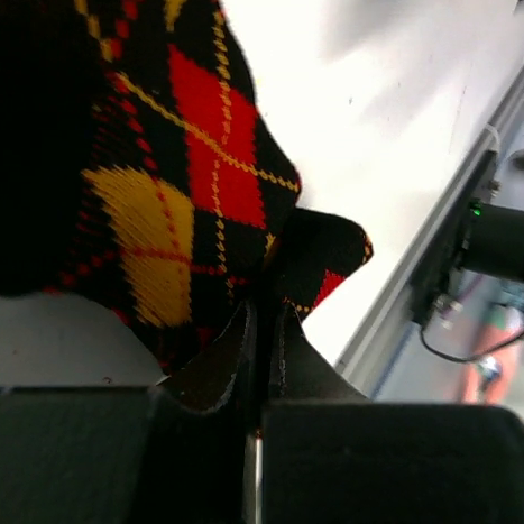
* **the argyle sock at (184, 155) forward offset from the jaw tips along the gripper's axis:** 1.0 centimeters
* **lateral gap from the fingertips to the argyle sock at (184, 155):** left by 2.1 centimeters
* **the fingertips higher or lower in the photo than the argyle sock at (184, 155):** lower
